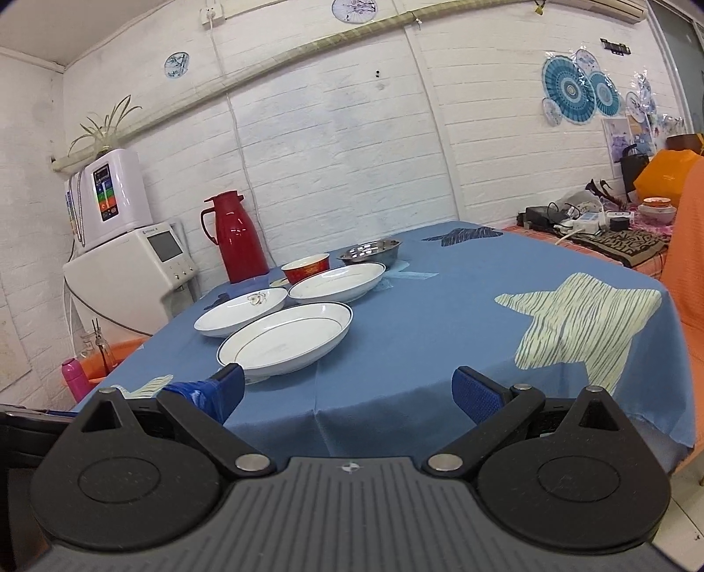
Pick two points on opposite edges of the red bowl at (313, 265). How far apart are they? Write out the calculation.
True span ≈ 9.8 cm
Edge pixels: (285, 276), (328, 257)
Apparent span = √((328 - 285)² + (276 - 257)²) = 47 px
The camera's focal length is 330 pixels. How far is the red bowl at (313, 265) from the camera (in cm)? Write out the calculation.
Distance from the camera = focal length × true span / apparent span = 330 × 9.8 / 47 = 68.8 cm
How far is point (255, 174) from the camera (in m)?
1.056
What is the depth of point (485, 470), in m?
0.051
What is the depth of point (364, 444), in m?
0.270
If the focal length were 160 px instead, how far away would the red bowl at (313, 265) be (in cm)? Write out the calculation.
Distance from the camera = focal length × true span / apparent span = 160 × 9.8 / 47 = 33.4 cm
